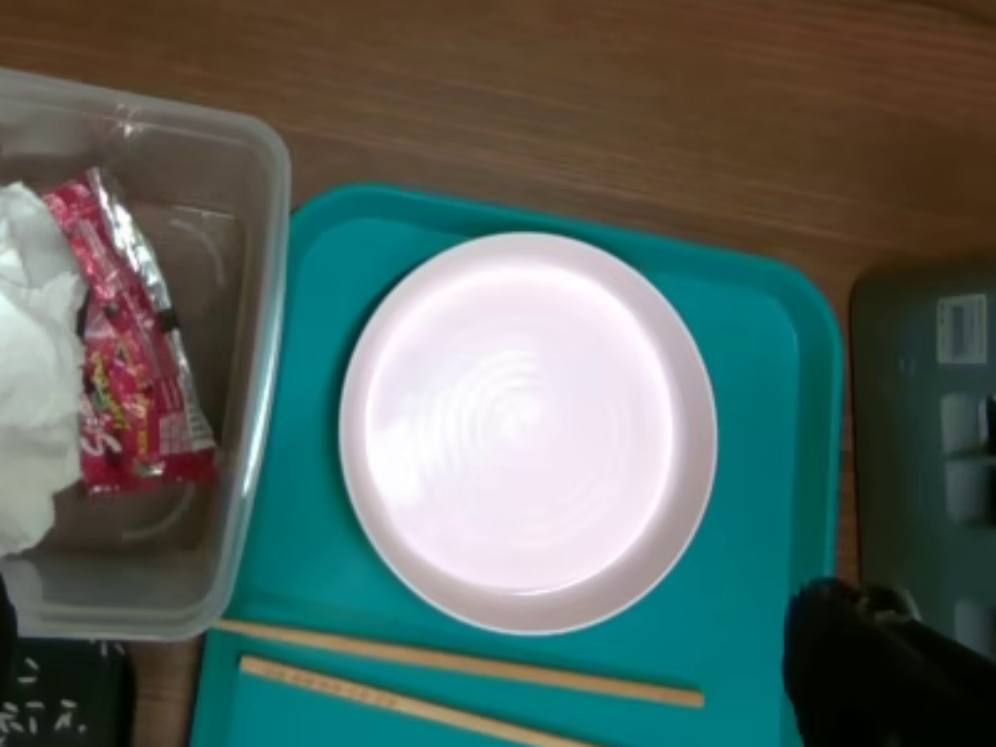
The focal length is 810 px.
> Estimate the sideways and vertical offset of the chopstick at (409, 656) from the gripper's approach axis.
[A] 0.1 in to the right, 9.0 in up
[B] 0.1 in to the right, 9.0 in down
[B] 0.1 in to the right, 9.0 in down
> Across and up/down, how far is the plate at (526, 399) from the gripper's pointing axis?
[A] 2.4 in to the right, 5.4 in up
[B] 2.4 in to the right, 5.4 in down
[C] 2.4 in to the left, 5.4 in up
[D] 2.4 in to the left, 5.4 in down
[B] 2.4 in to the right, 5.4 in down
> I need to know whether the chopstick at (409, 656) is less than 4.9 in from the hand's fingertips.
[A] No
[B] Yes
[A] No
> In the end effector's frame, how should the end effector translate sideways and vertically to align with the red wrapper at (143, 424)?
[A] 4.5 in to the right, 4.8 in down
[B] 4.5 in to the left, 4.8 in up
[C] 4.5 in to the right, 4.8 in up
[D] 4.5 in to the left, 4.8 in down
[D] 4.5 in to the left, 4.8 in down
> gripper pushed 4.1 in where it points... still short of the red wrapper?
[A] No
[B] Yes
[B] Yes
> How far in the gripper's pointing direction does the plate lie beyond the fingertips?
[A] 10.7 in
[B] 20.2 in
[A] 10.7 in
